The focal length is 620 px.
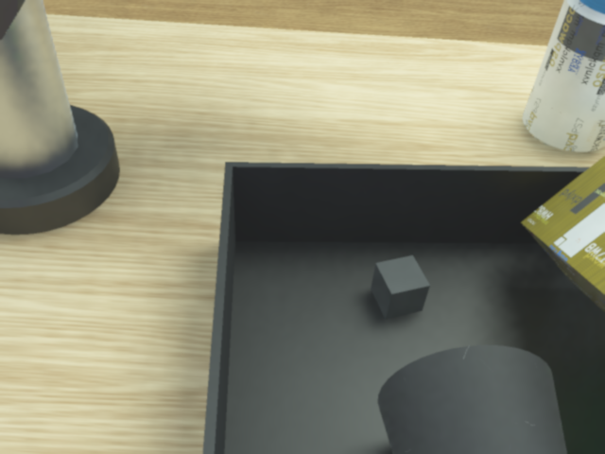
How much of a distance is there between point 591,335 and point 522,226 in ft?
0.297

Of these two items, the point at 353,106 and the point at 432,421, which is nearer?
the point at 432,421

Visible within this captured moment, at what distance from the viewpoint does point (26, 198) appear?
0.433m

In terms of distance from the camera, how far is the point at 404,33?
6.493 feet

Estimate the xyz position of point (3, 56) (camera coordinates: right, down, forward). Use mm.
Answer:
(-186, -106, 384)

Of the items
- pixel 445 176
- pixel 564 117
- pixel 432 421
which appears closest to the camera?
pixel 432 421

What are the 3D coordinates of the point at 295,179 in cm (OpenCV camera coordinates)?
(-0.5, -3.2, 41.6)

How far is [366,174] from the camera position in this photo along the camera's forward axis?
1.364 ft

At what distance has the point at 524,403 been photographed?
11.02 inches

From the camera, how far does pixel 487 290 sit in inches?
17.19

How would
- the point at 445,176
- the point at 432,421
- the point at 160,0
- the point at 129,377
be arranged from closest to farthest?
the point at 432,421
the point at 129,377
the point at 445,176
the point at 160,0

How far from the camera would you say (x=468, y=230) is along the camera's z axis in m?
0.458

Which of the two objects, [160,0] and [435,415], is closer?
[435,415]

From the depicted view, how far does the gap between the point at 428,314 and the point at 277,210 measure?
0.415 feet

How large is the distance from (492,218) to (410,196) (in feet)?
0.223

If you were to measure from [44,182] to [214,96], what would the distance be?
0.664ft

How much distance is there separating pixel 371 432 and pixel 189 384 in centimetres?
11.3

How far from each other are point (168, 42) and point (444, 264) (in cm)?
39.4

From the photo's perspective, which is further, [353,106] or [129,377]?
[353,106]

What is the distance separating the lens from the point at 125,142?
538 mm

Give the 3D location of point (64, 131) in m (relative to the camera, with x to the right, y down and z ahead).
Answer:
(-0.174, -0.069, 0.451)

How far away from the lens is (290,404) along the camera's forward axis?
0.367 m

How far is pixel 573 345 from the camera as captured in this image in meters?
0.407
